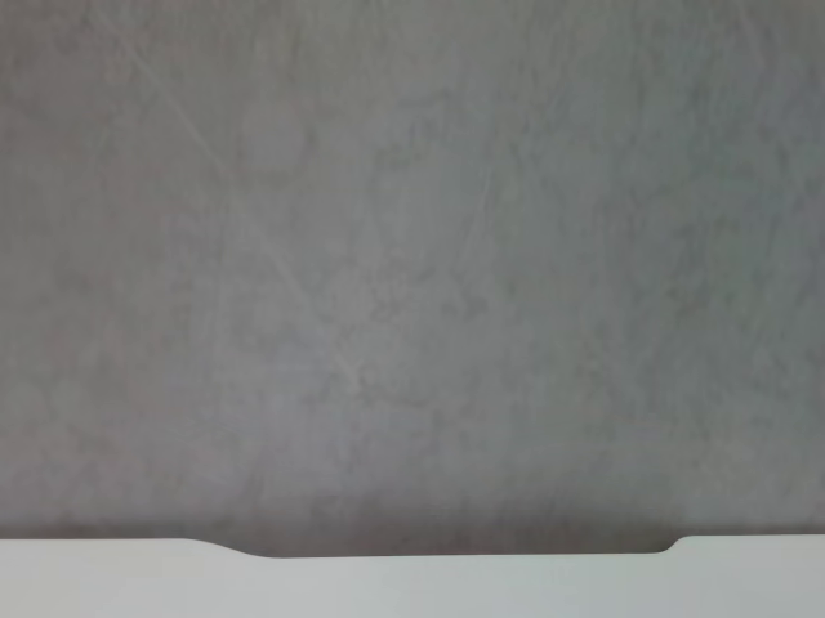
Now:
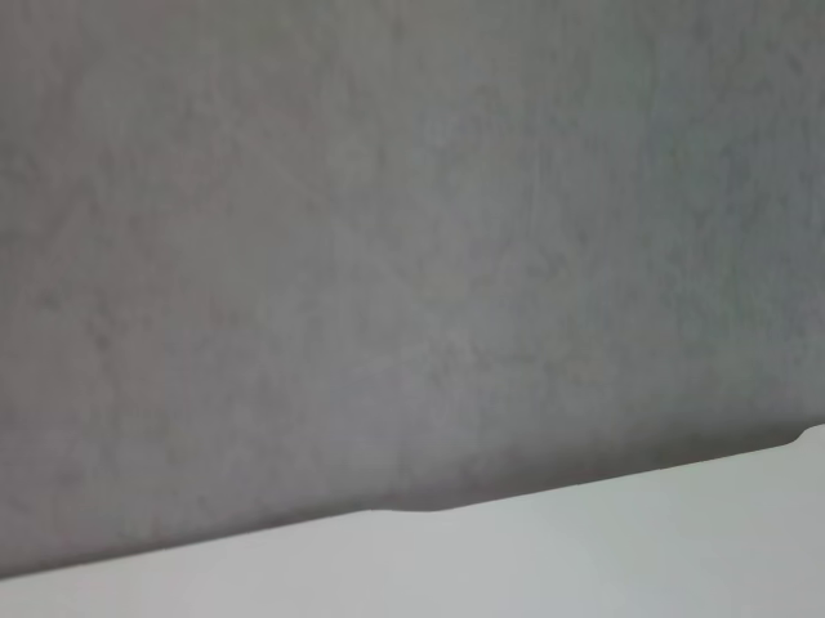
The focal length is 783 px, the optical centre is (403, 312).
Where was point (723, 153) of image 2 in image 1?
[681, 235]
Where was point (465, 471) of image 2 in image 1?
[317, 511]
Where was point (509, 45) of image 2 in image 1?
[488, 55]
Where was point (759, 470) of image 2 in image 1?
[626, 580]
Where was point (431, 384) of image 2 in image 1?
[302, 409]
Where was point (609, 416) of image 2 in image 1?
[487, 482]
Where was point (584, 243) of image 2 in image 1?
[511, 295]
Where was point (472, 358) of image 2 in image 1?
[356, 390]
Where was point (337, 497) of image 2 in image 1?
[161, 512]
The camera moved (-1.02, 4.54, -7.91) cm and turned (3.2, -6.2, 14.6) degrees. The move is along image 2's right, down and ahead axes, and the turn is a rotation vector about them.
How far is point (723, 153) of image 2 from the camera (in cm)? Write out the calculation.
Same point in image 1: (681, 235)
Lens distortion: small
Without the rotation = (681, 235) rotated by (-3.2, 6.2, -14.6) degrees = (753, 195)
Disparity in y = 195 − 153 = 42 px
Pixels from centre = 195 − 312 = -117 px
Depth = (focal length × move down − pixels from centre × move ahead) / disparity = (783 × 4.54 − (-117) × (-7.91)) / 42 = (3554.82 − 925.47) / 42 = 2629.35 / 42 = 62.6 cm
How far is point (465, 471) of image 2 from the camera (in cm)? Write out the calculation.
Same point in image 1: (317, 511)
Lens distortion: small
Without the rotation = (317, 511) rotated by (-3.2, 6.2, -14.6) degrees = (460, 562)
Disparity in y = 562 − 471 = 91 px
Pixels from centre = 562 − 312 = 250 px
Depth = (focal length × move down − pixels from centre × move ahead) / disparity = (783 × 4.54 − 250 × (-7.91)) / 91 = (3554.82 − (-1977.5)) / 91 = 5532.32 / 91 = 60.8 cm
